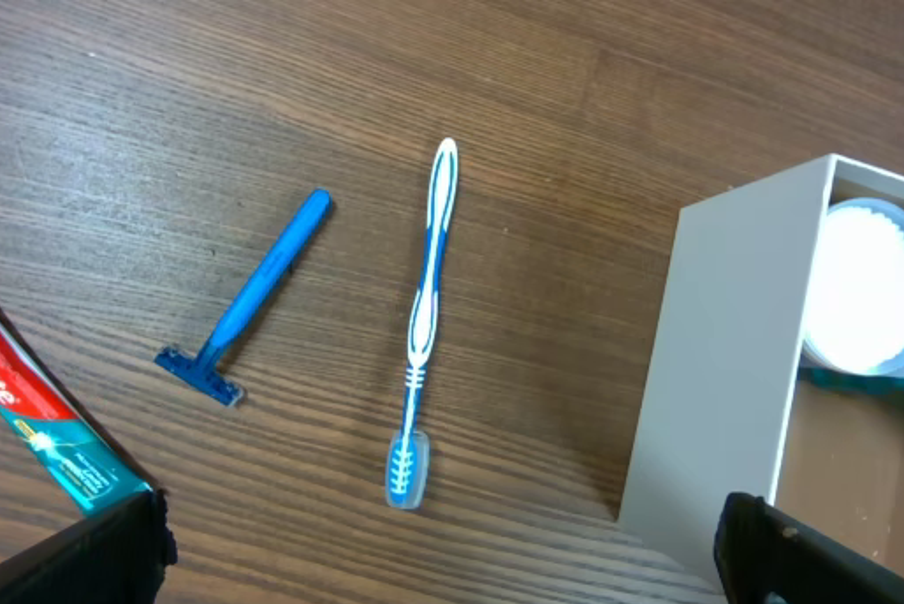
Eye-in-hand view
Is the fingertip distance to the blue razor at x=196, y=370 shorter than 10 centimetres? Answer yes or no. no
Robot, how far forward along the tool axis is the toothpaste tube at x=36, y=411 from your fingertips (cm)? around 13.2 centimetres
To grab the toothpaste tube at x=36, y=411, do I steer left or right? left
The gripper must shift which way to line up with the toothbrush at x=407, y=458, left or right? left
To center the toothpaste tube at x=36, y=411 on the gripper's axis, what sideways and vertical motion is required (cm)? left: 17.8 centimetres and down: 7.2 centimetres
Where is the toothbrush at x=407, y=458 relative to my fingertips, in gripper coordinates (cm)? left: 1.8 centimetres, down: 10.7 centimetres and forward: 14.4 centimetres
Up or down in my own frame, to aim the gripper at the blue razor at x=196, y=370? down
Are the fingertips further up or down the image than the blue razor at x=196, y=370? down
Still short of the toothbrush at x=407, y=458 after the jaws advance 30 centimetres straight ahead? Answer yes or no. no
